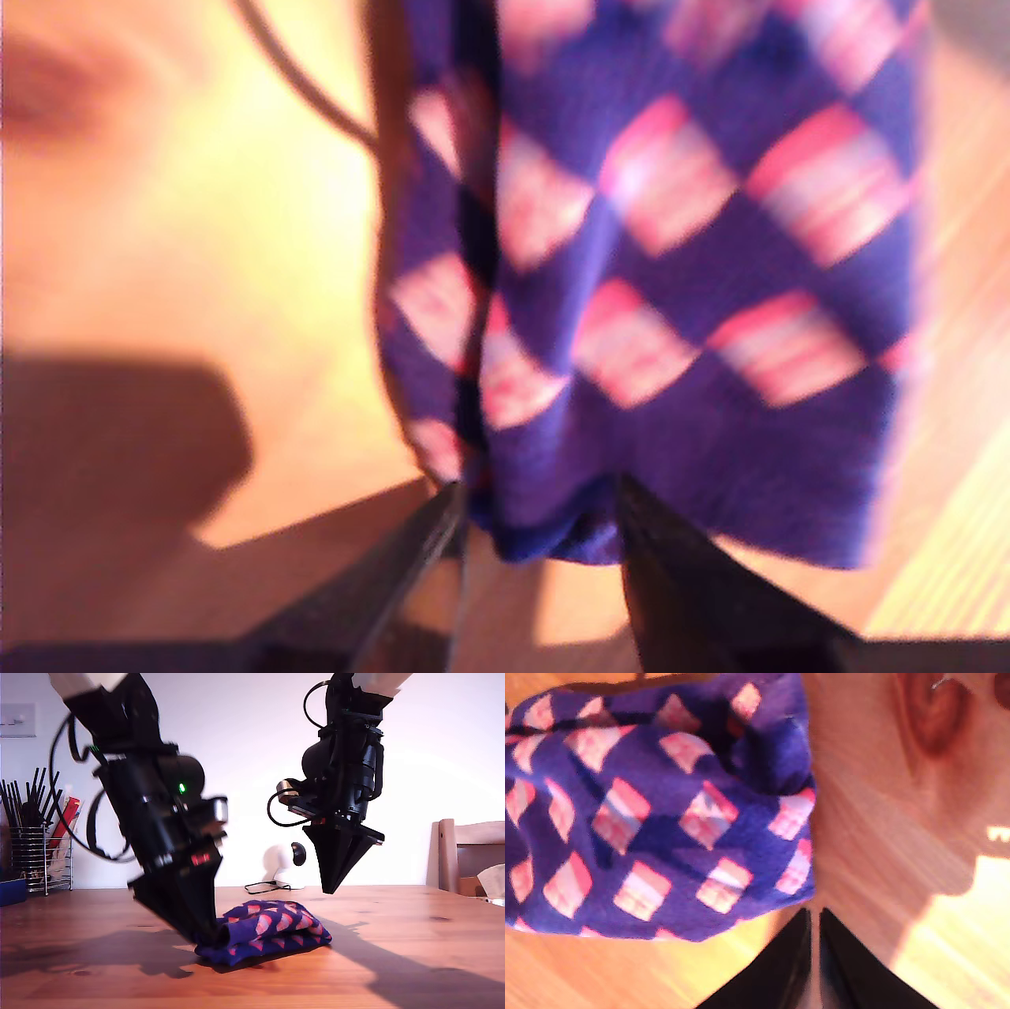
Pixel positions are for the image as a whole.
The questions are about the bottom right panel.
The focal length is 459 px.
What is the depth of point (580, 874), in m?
0.164
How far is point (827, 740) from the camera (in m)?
0.173
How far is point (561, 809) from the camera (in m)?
0.163
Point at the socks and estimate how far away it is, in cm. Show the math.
Position in the image: (650, 834)
Edge pixels: (646, 689), (646, 938)
Apparent span = 938 - 689 = 249 px
Physical span ≈ 9.0 cm
Depth = focal length · physical span / apparent span = 459 · 9.0 / 249 = 16.6 cm
